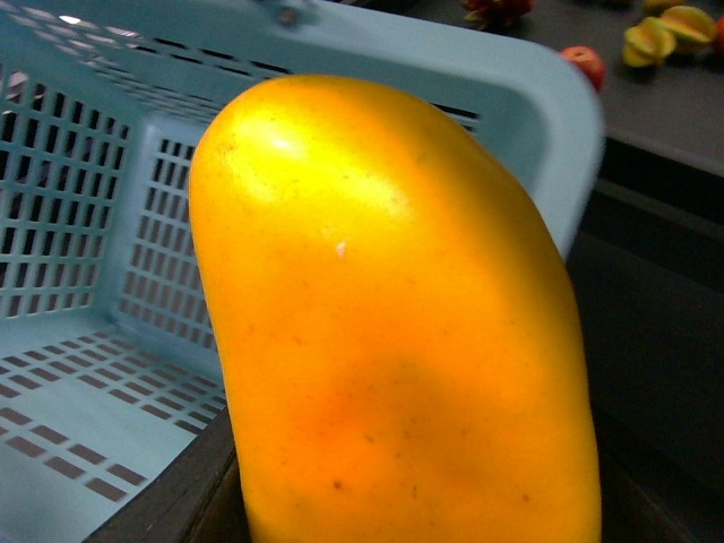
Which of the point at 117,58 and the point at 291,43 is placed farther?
the point at 117,58

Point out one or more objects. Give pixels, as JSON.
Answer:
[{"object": "apple", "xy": [583, 63]}]

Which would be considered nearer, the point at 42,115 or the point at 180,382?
the point at 42,115

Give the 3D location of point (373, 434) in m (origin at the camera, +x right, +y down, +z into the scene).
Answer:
(0.002, 0.021, 0.060)

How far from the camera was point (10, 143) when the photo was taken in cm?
28.8

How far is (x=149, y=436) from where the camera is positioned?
0.287 m

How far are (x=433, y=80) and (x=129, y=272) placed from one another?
0.335 m

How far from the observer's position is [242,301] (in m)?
0.062

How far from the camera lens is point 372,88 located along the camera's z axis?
68 millimetres

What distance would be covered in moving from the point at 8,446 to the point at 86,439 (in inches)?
1.45

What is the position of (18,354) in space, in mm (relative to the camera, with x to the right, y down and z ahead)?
(-246, 55, 319)

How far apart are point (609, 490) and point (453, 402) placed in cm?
3.5

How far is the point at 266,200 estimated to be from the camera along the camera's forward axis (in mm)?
60

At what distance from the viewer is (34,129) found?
1.020 ft

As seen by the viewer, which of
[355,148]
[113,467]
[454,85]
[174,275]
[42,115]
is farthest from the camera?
[174,275]

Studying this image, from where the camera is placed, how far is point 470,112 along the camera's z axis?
183mm

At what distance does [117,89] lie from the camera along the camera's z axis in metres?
0.342

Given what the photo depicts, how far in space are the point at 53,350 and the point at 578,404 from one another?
38.5 cm
